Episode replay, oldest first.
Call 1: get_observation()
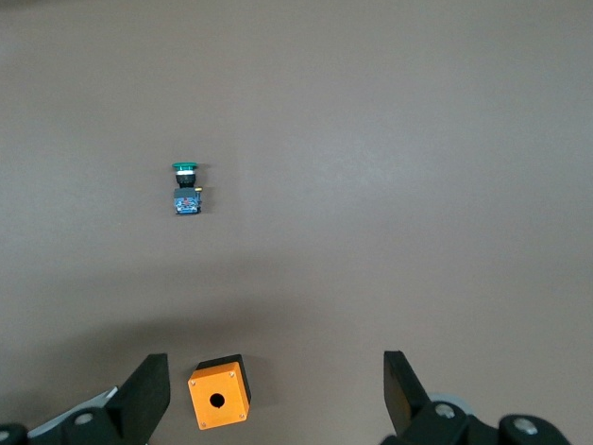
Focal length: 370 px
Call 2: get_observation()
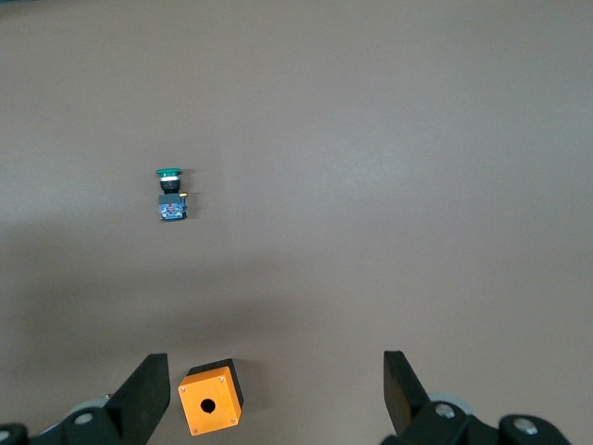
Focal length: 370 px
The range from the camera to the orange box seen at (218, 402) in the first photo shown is 54.5cm.
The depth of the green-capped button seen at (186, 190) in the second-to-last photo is 55.6cm.
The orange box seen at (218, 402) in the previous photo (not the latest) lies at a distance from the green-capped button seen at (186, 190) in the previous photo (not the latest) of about 32.3cm.
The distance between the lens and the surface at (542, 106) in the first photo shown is 57.5cm.
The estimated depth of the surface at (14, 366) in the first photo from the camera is 60.2cm.
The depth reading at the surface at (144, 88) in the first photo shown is 57.7cm.
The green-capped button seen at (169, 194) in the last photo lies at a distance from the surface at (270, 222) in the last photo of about 16.0cm.
